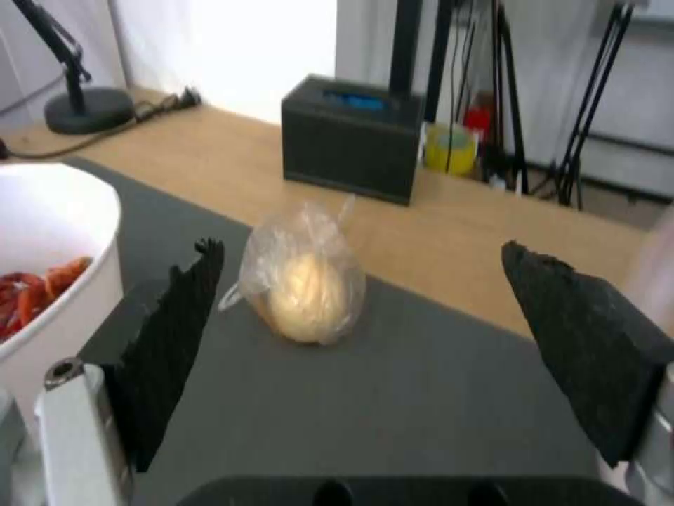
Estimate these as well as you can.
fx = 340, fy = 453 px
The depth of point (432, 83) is 1183 mm.
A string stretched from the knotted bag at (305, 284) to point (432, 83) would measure 1046 mm.
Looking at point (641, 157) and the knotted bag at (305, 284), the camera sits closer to the knotted bag at (305, 284).
